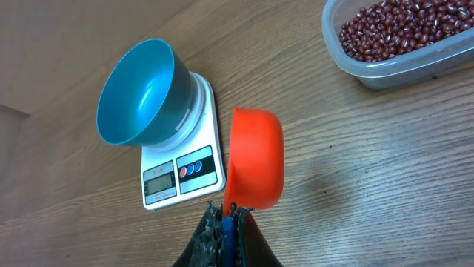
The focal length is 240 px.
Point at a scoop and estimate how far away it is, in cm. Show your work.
Location: (255, 171)
Endpoints: (229, 161), (284, 167)
Size in pixels = √((284 - 229)² + (167 - 161)²) = 55 px
Real size ≈ 2.5 cm
Depth = focal length · real size / size in pixels = 240 · 2.5 / 55 = 10.9 cm
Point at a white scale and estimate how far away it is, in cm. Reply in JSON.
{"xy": [183, 175], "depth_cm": 35.5}
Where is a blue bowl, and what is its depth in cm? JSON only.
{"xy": [145, 96], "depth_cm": 42.2}
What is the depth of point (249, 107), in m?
0.355
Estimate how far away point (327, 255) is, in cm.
24.2
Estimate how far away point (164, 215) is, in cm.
37.2
